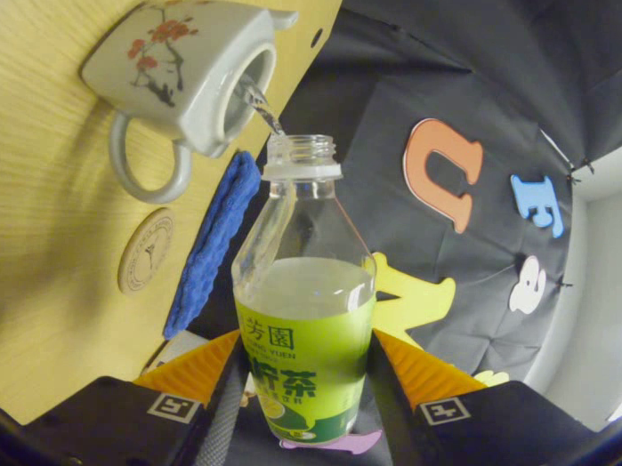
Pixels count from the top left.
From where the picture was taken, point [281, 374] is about 4.4 inches away.
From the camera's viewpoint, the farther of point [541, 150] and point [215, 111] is point [541, 150].
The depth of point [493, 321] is 32.2 inches.
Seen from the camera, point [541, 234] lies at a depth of 37.0 inches.
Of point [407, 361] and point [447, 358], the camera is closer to point [407, 361].
